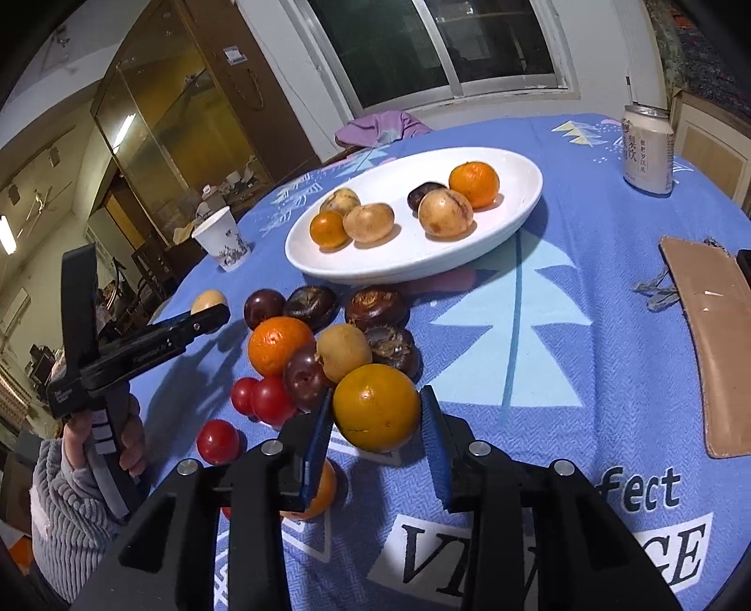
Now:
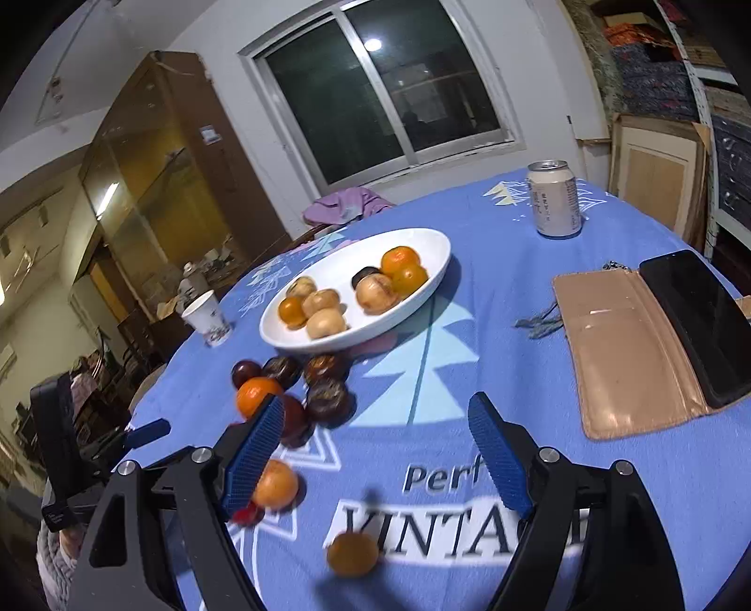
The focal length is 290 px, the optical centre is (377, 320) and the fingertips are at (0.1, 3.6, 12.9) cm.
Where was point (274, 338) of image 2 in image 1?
[304, 261]
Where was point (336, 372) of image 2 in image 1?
[395, 315]
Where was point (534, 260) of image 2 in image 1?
[632, 211]
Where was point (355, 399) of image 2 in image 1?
[420, 356]
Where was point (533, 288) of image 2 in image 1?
[640, 244]
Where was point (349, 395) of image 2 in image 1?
[414, 350]
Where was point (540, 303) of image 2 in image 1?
[650, 265]
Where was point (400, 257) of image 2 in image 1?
[478, 173]
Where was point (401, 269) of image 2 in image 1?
[479, 188]
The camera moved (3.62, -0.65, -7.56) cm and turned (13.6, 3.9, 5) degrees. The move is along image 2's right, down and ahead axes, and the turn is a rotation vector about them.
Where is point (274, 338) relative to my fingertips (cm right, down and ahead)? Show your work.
Match in image 1: (304, 261)
Lens distortion: small
With the camera's turn undone = (304, 261) rotated by (-13.6, -3.9, -5) degrees = (282, 338)
Disparity in x = 282 - 274 = 8 px, too small to triangulate
Depth by eye: about 32.5 cm
Right of the camera: about -12.0 cm
Down from the camera: about 2.0 cm
From the fingertips = (right, down, depth) - fingertips = (-12.0, 2.0, 32.5) - (0.1, 3.6, 12.9) = (-12.1, -1.6, 19.6) cm
Is that point where the fingertips would close? no
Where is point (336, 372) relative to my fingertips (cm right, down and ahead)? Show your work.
Match in image 1: (395, 315)
Lens distortion: small
With the camera's turn undone = (395, 315) rotated by (-13.6, -3.9, -5) degrees = (378, 384)
Disparity in x = 378 - 336 = 42 px
Pixels from centre = 378 - 377 = 1 px
Depth = (focal length * move right - pixels from centre * move ahead) / disparity = (290 * 3.62 - 1 * (-7.56)) / 42 = (1049.8 - (-7.56)) / 42 = 1057.36 / 42 = 25.2 cm
Right of the camera = (x - centre x) * depth / focal length = (336 - 377) * 25.2 / 290 = -3.6 cm
Down from the camera = (y - centre y) * depth / focal length = (372 - 320) * 25.2 / 290 = 4.5 cm
From the fingertips = (right, down, depth) - fingertips = (-3.6, 4.5, 25.2) - (0.1, 3.6, 12.9) = (-3.7, 0.9, 12.3) cm
Is that point where the fingertips would close? no
